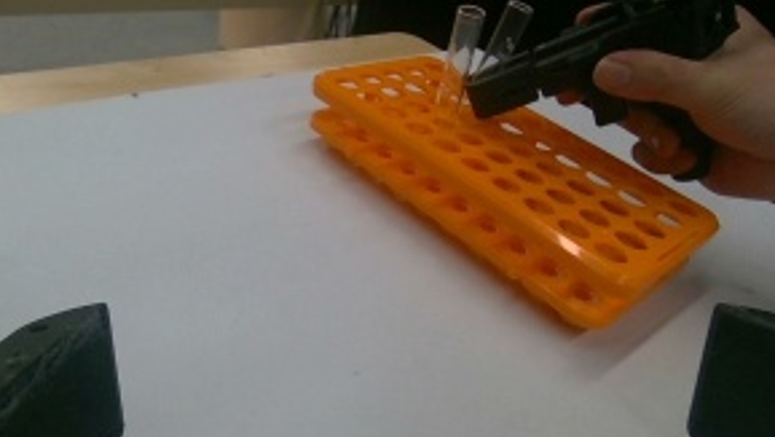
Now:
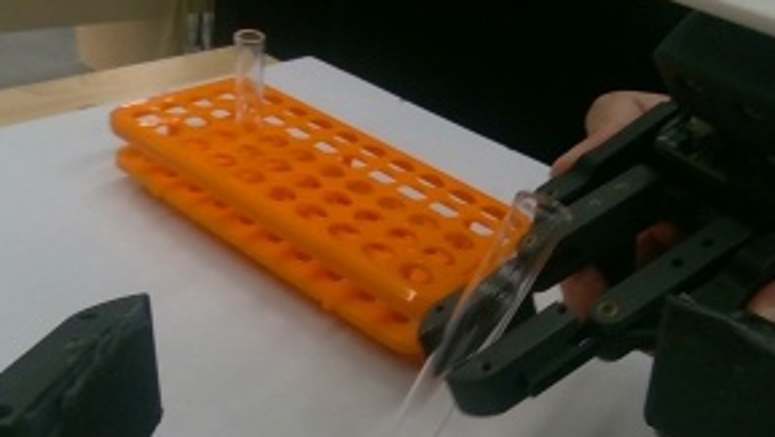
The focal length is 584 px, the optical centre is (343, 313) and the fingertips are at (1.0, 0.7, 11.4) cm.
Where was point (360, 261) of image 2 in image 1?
[558, 235]
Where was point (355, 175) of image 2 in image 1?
[542, 157]
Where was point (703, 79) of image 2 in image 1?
out of view
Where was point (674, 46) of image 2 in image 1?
out of view
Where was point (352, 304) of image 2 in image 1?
[536, 276]
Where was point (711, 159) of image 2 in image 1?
out of view
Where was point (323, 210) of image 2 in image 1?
[516, 184]
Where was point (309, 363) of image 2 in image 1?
[485, 330]
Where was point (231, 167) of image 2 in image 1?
[428, 136]
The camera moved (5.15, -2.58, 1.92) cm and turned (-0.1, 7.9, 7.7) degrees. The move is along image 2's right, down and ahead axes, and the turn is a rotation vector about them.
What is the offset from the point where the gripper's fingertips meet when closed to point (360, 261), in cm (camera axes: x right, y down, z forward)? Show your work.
In image 1: (558, 235)
Lens distortion: small
With the camera's turn undone = (558, 235) rotated by (0.1, -7.9, -7.7) degrees = (459, 215)
Disparity in x = 459 - 360 = 99 px
Pixels from centre = 459 - 343 = 116 px
Depth = (focal length * move right - pixels from centre * move ahead) / disparity = (584 * 5.15 - 116 * 1.92) / 99 = (3007.6 - 222.72) / 99 = 2784.88 / 99 = 28.1 cm
Right of the camera = (x - centre x) * depth / focal length = (360 - 343) * 28.1 / 584 = 0.8 cm
Down from the camera = (y - centre y) * depth / focal length = (261 - 313) * 28.1 / 584 = -2.5 cm
From the fingertips = (right, down, depth) - fingertips = (0.8, -2.5, 28.1) - (1.0, 0.7, 11.4) = (-0.2, -3.2, 16.7) cm
Between the fingers? no
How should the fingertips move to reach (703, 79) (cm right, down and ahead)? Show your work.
In image 1: out of view, so can't triangulate
Estimated depth ≈ 15.0 cm
Right of the camera ≈ 9.4 cm
Down from the camera ≈ -6.1 cm
From the fingertips = (right, down, depth) - fingertips = (9.4, -6.1, 15.0) - (1.0, 0.7, 11.4) = (8.4, -6.8, 3.6) cm
Between the fingers? no
